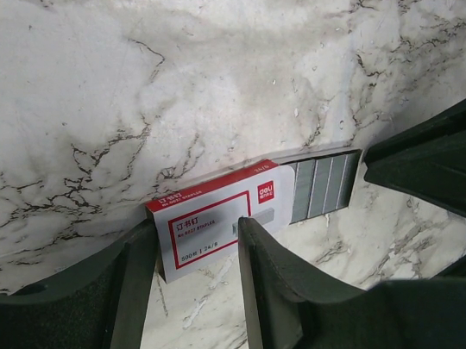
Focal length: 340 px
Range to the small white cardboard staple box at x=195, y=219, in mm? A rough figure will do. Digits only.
151
